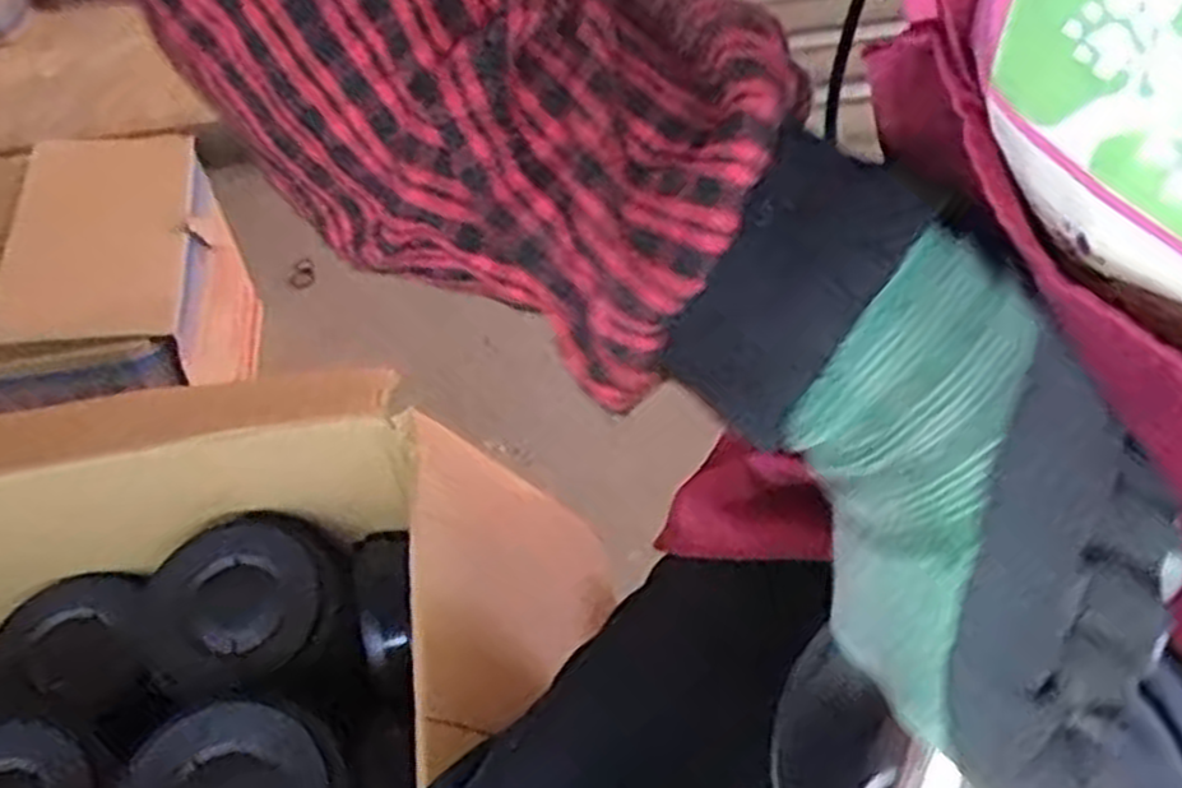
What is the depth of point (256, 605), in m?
0.637
